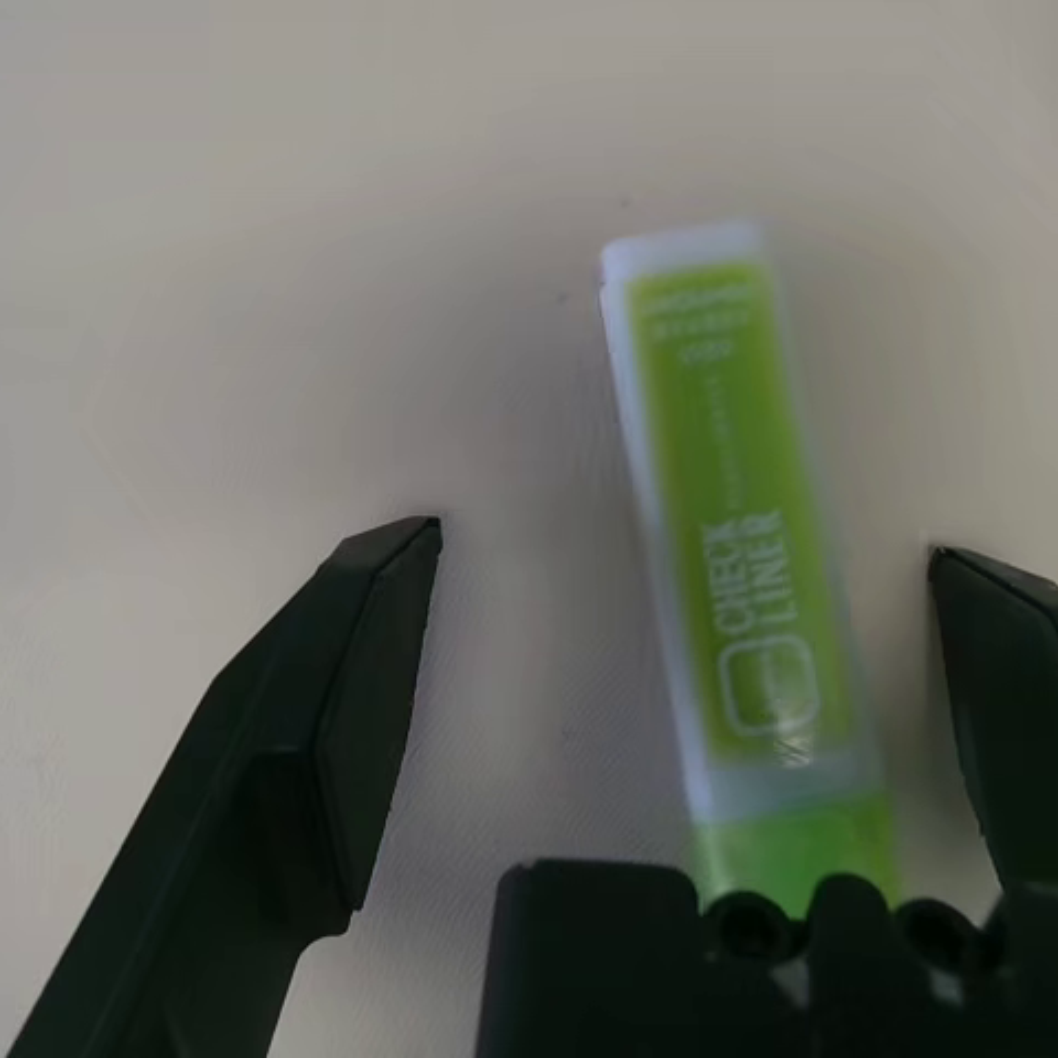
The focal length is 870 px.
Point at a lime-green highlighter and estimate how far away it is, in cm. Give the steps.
Location: (781, 761)
Edges: (654, 586), (828, 557)
Size in the image = sqrt((828 - 654)^2 + (586 - 557)^2) = 176 px
True size ≈ 2.3 cm
Depth = focal length * true size / size in the image = 870 * 2.3 / 176 = 11.4 cm
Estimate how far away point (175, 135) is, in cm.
12.9
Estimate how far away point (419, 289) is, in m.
0.125
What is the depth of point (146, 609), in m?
0.122
